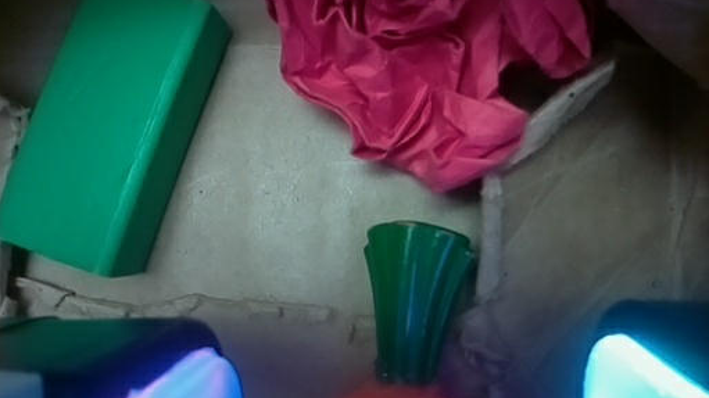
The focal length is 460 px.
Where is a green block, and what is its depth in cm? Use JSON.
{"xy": [96, 167], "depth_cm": 8.9}
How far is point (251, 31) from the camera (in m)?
0.105
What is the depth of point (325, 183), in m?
0.104
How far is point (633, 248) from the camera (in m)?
0.103
